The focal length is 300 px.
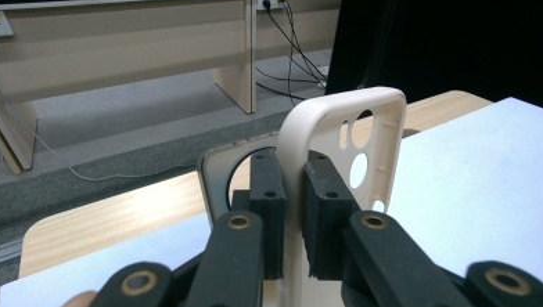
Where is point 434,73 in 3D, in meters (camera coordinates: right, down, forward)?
(0.684, -0.335, 1.278)

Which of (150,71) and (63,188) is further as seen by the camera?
(150,71)

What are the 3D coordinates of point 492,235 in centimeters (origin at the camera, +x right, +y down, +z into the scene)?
(22.8, 8.5, 31.5)

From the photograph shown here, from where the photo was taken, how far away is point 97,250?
307mm

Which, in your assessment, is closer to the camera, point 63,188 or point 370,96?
point 370,96

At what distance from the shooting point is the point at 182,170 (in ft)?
4.62

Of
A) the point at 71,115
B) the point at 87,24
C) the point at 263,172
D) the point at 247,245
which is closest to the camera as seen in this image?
the point at 247,245

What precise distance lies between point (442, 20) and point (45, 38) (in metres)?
1.56

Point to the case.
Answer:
(346, 136)

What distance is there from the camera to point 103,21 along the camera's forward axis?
121.9 centimetres

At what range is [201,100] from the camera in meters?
2.00

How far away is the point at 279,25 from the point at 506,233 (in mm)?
1499

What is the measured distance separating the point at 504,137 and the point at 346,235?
0.52m

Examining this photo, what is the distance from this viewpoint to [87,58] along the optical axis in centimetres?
126.8

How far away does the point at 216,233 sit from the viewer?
0.215 ft

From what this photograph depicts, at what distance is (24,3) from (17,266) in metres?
0.92

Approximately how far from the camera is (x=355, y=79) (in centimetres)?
156.4

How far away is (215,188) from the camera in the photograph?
0.16m
